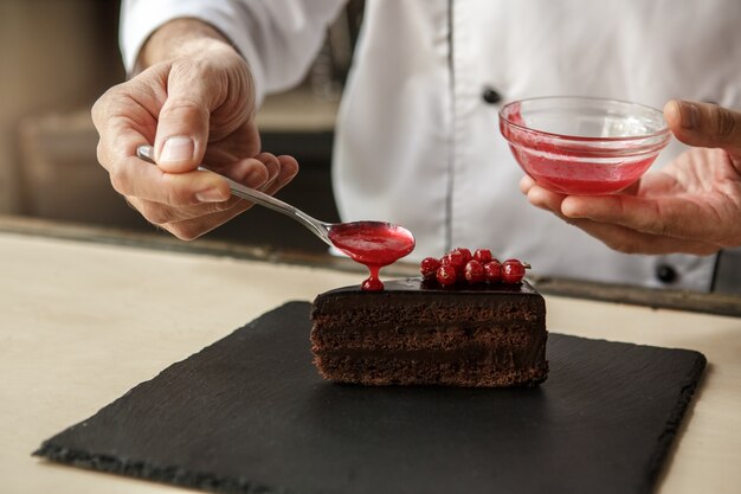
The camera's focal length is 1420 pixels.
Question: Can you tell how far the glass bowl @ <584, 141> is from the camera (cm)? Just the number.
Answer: 67.9

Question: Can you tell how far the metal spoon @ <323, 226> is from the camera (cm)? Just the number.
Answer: 68.8

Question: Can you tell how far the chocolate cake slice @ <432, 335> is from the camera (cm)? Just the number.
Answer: 66.6

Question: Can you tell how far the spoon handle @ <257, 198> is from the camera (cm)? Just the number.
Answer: 66.4

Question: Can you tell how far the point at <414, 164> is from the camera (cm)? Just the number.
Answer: 90.8

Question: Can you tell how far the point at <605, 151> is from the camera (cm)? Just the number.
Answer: 68.1

